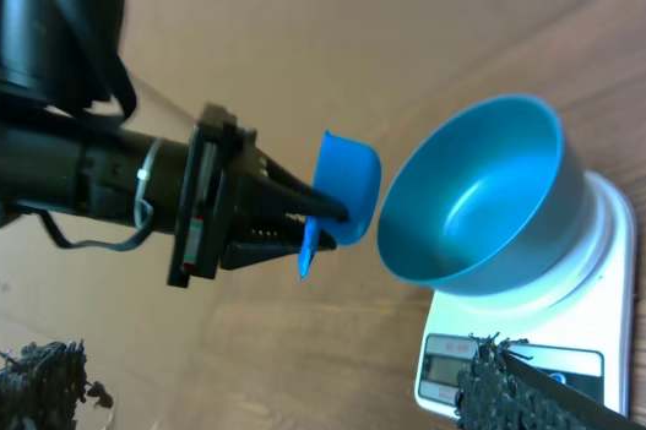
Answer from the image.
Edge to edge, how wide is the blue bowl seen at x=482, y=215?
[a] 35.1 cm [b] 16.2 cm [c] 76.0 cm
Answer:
b
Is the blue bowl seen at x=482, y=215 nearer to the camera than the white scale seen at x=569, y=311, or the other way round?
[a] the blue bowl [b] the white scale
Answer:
b
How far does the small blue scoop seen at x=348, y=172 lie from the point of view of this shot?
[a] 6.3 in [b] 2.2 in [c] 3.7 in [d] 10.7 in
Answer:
d
